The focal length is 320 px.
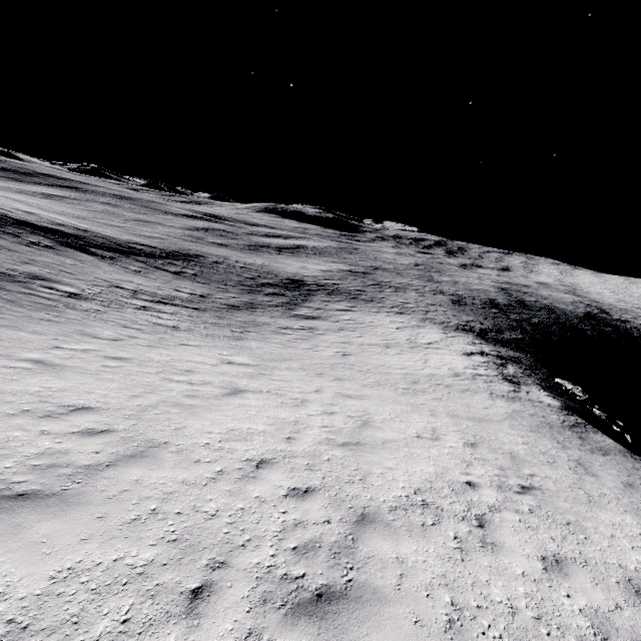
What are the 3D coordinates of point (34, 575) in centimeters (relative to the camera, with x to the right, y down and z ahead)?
(-295, 263, 331)

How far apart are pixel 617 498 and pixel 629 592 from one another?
12.5 ft

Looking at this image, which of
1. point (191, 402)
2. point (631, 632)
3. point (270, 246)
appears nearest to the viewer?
point (631, 632)

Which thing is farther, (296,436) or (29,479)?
(296,436)

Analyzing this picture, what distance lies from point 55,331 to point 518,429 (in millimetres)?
17011

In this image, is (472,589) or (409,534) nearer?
(472,589)

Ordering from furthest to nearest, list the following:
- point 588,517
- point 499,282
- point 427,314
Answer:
point 499,282 → point 427,314 → point 588,517

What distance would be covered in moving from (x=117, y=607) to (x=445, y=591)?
3.80 meters

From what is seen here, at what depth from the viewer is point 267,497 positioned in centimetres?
531

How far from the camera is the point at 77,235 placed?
30.7 metres

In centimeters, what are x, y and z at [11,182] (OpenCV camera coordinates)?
(-6429, -2865, 6669)

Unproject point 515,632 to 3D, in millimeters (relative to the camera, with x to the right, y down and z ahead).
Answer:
(2285, 3660, 3760)

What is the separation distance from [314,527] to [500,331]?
39448 mm

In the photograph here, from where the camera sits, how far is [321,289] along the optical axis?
3859 centimetres

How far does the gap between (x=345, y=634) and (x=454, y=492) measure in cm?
407

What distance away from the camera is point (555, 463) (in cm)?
893

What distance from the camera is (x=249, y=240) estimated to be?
2660 inches

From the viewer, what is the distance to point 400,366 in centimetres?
1808

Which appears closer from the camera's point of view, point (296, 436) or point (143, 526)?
point (143, 526)

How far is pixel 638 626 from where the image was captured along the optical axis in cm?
418

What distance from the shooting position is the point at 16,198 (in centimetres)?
4312

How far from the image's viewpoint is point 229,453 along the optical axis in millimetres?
6453

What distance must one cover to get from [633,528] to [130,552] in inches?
357
